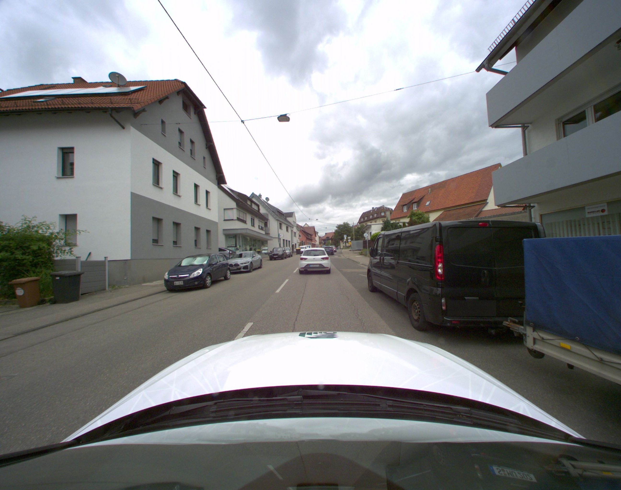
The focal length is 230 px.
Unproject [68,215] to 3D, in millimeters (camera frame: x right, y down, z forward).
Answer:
(-11982, -1336, 11316)

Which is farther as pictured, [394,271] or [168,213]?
[168,213]

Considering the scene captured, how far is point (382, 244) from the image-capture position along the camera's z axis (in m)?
6.44

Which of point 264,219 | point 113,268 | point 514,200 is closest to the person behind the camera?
point 514,200

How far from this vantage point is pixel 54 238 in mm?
8950

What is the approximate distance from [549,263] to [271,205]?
5035cm

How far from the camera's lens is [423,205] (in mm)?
44977

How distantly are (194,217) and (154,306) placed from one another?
11387mm

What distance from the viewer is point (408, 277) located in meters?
4.45

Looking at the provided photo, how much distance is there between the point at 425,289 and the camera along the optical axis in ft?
12.2

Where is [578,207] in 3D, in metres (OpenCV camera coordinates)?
(7.47, -1.02, 6.57)

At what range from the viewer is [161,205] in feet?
43.7

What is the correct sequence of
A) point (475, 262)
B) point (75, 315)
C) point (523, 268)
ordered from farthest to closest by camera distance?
point (75, 315) > point (475, 262) > point (523, 268)

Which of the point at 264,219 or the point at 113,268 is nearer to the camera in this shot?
the point at 113,268

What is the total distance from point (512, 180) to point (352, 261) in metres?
16.3

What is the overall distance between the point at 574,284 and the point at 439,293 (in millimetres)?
1500

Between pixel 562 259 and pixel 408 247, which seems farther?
pixel 408 247

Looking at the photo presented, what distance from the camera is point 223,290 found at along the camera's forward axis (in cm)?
884

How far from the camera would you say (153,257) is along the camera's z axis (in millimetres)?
12549

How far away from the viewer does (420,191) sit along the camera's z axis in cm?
4918

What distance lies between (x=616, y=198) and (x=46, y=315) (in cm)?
1511

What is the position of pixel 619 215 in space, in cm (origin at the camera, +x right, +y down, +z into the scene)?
(852, -78, 650)

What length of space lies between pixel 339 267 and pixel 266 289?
29.4ft
